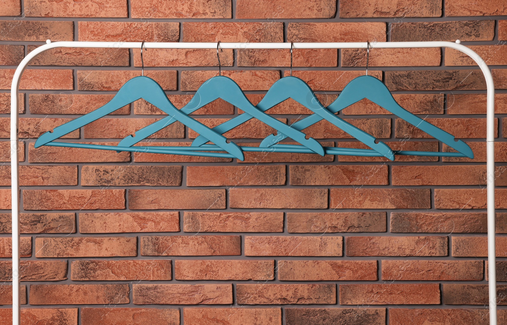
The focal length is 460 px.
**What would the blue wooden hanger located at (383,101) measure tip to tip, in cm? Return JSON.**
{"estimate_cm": 42.1}

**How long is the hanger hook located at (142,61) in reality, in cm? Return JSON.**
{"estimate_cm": 7.5}

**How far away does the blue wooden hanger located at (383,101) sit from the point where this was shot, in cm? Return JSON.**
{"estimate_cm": 93.4}

